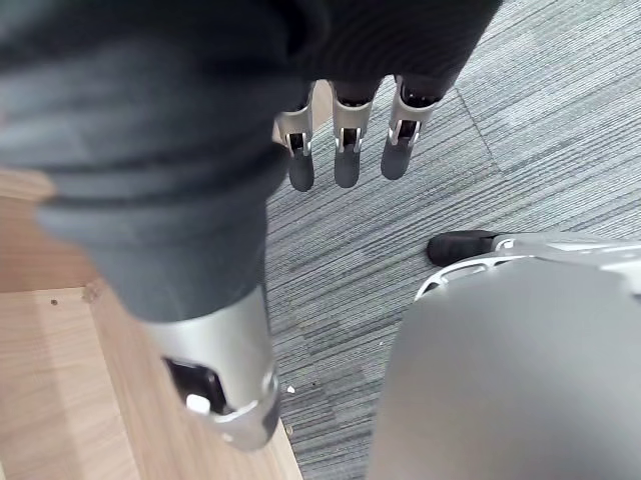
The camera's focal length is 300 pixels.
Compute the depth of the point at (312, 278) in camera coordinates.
25.5 inches
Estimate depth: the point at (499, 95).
21.2 inches
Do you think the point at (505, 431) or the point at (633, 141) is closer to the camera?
the point at (505, 431)
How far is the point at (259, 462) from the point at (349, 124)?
25.8 inches
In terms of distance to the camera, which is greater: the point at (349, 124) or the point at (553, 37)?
the point at (553, 37)
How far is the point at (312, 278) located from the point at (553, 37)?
23.9 inches
